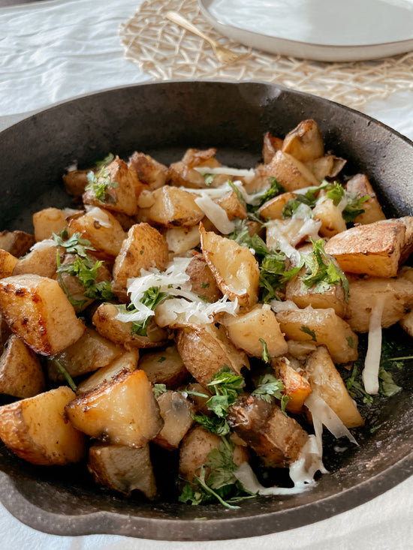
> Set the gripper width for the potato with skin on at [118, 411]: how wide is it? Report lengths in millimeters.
38
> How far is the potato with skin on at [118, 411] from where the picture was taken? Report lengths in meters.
0.329
